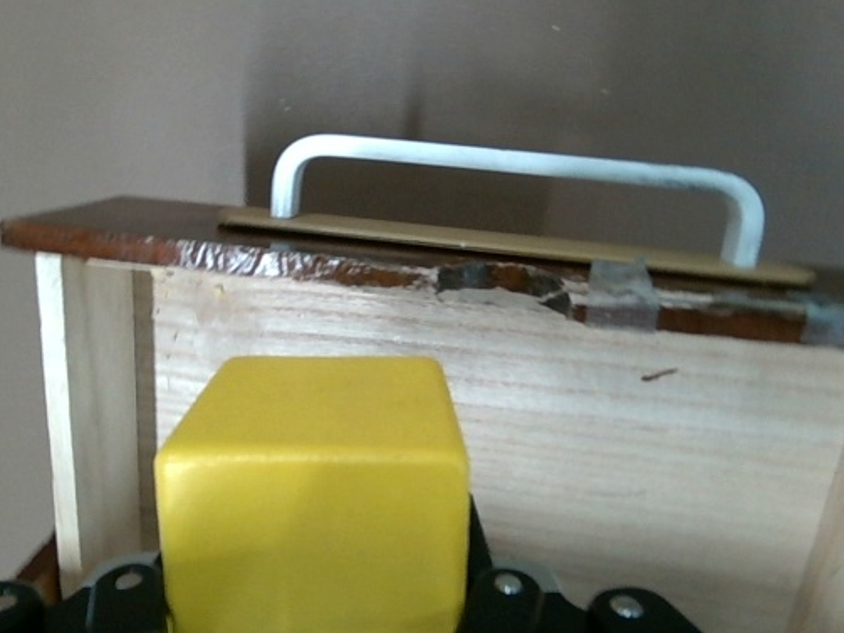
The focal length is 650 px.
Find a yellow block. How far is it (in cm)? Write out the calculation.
Location: (312, 472)
Opposite edges: (160, 523), (467, 523)
Apparent size = 467 − 160 = 307 px
Actual size ≈ 5.0 cm
Depth = focal length × actual size / apparent size = 650 × 5.0 / 307 = 10.6 cm
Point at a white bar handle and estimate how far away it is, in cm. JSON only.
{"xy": [744, 229], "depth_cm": 21.7}
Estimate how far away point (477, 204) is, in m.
0.371
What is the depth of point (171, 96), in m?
0.375
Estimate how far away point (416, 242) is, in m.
0.221
